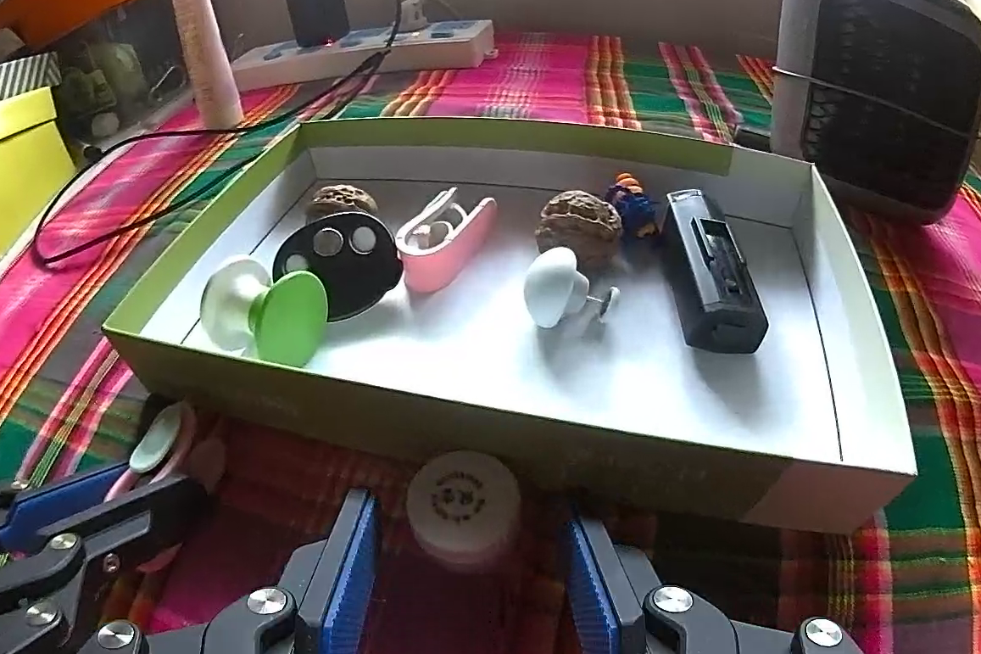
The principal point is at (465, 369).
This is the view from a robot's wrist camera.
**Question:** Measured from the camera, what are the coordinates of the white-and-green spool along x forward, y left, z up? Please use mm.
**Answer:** 146, 57, 17

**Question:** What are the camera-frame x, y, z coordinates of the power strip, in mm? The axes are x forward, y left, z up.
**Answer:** 372, 81, 273

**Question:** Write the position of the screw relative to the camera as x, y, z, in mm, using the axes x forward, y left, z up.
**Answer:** 155, -29, 24

